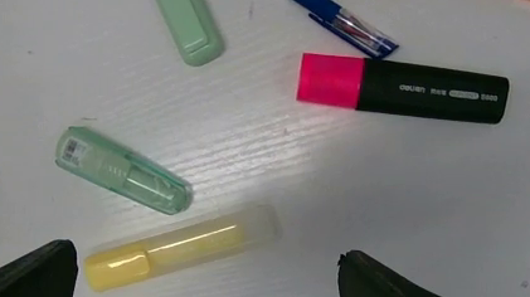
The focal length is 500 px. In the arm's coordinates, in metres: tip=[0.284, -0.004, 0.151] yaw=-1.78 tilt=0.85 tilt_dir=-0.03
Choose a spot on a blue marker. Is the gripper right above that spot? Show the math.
Blue marker: at (340, 20)
Spot straight below the gripper: (263, 218)
Offset right in the picture ≈ 0.042 m
Offset up in the picture ≈ 0.107 m
Picture right, in the arm's axes = (cos(yaw), sin(yaw)) = (cos(-1.78), sin(-1.78)) = (-0.208, -0.978)
Picture up, in the arm's axes = (-sin(yaw), cos(yaw)) = (0.978, -0.208)
Move = offset right × picture right + offset up × picture up = 0.042 × (-0.208, -0.978) + 0.107 × (0.978, -0.208) = (0.096, -0.063) m
New position = tip + move = (0.284, -0.004) + (0.096, -0.063) = (0.380, -0.067) m
Distance to move = √(0.096² + (-0.063)²) = 0.115 m
Lined up (within 0.02 m)? 0.115 ≥ 0.02, so no
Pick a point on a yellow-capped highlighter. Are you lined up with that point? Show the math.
Yellow-capped highlighter: at (222, 237)
Spot straight below the gripper: (263, 218)
Offset right in the picture ≈ -0.023 m
Offset up in the picture ≈ -0.011 m
Picture right, in the arm's axes = (cos(yaw), sin(yaw)) = (cos(-1.78), sin(-1.78)) = (-0.208, -0.978)
Picture up, in the arm's axes = (-sin(yaw), cos(yaw)) = (0.978, -0.208)
Move = offset right × picture right + offset up × picture up = -0.023 × (-0.208, -0.978) + (-0.011) × (0.978, -0.208) = (-0.006, 0.025) m
New position = tip + move = (0.284, -0.004) + (-0.006, 0.025) = (0.278, 0.021) m
Distance to move = √((-0.006)² + 0.025²) = 0.026 m
Lined up (within 0.02 m)? 0.026 ≥ 0.02, so no
